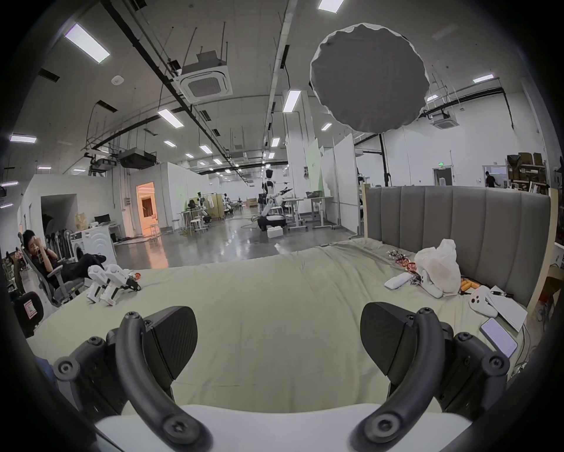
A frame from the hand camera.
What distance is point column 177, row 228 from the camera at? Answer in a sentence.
Its depth is about 6.00 m.
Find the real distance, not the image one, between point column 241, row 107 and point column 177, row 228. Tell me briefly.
About 5.57 m, straight-line.
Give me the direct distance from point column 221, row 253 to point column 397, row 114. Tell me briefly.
Somewhere around 3.07 m.
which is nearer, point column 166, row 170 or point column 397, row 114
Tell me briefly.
Looks like point column 397, row 114.
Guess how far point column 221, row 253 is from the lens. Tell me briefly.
2.87 m or so.
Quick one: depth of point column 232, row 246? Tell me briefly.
Approximately 3.21 m.
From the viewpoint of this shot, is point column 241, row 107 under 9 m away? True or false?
true
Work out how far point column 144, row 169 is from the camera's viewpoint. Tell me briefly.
About 5.39 m.
